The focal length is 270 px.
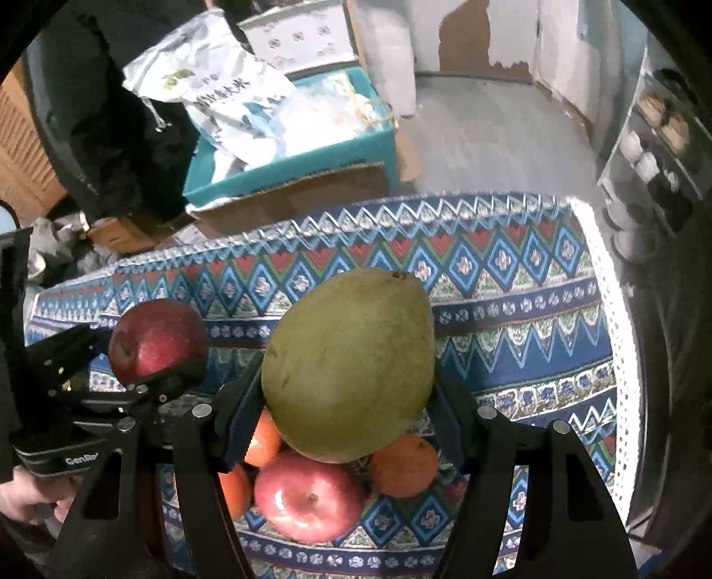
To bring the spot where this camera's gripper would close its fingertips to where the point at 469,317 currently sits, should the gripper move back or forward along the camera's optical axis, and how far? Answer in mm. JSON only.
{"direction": "forward", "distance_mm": 78}

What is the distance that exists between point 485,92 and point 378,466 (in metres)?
1.48

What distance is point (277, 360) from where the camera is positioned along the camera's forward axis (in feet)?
0.28

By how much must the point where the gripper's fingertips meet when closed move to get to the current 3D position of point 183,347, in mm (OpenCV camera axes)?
(-97, -1, 12)

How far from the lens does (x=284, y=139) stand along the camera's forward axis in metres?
0.39

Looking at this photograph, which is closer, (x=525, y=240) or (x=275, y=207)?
(x=525, y=240)

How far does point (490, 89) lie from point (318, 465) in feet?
5.07

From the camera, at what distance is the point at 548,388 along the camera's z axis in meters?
0.16

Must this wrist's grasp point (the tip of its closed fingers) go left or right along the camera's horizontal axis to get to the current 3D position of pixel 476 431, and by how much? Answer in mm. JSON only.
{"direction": "right", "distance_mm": 38}

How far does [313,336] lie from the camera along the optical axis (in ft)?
0.27

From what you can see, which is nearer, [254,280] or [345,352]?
[345,352]

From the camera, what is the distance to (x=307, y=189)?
410 millimetres

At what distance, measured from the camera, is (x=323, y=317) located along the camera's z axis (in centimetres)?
8.4

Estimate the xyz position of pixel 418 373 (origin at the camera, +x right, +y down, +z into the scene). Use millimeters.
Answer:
(23, 27, 82)

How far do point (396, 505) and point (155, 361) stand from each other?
196 millimetres

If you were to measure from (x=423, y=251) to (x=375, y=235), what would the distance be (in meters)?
0.04

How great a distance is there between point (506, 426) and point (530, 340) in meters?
0.16

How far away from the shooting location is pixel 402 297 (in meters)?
0.09

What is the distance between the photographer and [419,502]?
0.16 m

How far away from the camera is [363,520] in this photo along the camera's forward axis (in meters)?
0.16

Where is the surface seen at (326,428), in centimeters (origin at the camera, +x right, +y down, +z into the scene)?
(-0.5, 4.2, 7.5)

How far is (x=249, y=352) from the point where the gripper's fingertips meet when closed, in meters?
0.14

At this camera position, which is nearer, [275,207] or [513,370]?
[513,370]

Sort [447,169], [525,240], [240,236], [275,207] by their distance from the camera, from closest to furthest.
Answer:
[525,240]
[240,236]
[275,207]
[447,169]

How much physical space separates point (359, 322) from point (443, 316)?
0.15 m

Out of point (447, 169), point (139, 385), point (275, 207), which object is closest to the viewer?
point (139, 385)

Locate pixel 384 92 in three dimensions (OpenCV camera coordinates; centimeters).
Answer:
(14.5, -71.3, 81.4)
